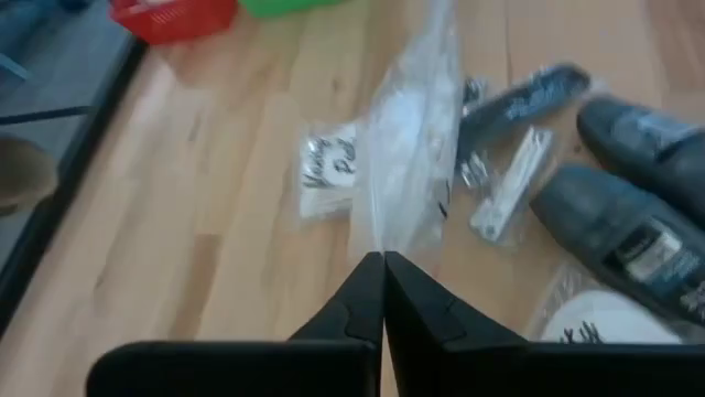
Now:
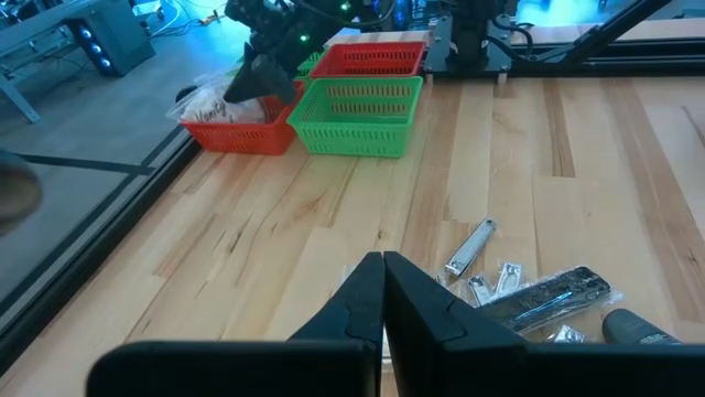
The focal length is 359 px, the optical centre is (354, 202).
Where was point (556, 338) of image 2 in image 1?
[523, 142]
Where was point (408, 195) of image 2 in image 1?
[363, 36]
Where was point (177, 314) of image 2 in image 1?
[154, 208]
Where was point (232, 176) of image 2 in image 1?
[183, 67]
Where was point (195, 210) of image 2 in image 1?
[153, 109]
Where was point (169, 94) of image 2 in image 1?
hidden
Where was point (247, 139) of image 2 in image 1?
[185, 20]
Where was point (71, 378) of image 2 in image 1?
[77, 279]
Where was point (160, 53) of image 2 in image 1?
out of view
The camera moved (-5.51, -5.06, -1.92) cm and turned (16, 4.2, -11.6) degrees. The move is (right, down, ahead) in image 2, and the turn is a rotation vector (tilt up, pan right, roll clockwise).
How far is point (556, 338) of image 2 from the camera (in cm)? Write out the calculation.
In image 1: (523, 142)
Lens distortion: small
Corrected for the turn = (523, 142) rotated by (-16, -4.2, 11.6) degrees = (491, 274)
Parallax in x = 491 - 556 = -65 px
Pixels from centre = 491 - 354 = 137 px
Depth = (focal length * move right - pixels from centre * move ahead) / parallax = (359 * (-5.51) - 137 * (-1.92)) / (-65) = (-1978.09 - (-263.04)) / (-65) = -1715.05 / (-65) = 26.4 cm
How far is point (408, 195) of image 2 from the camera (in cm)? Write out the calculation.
In image 1: (363, 36)
Lens distortion: small
Corrected for the turn = (363, 36) rotated by (-16, -4.2, 11.6) degrees = (358, 148)
Parallax in x = 358 - 408 = -50 px
Pixels from centre = 358 - 354 = 4 px
Depth = (focal length * move right - pixels from centre * move ahead) / parallax = (359 * (-5.51) - 4 * (-1.92)) / (-50) = (-1978.09 - (-7.68)) / (-50) = -1970.41 / (-50) = 39.4 cm
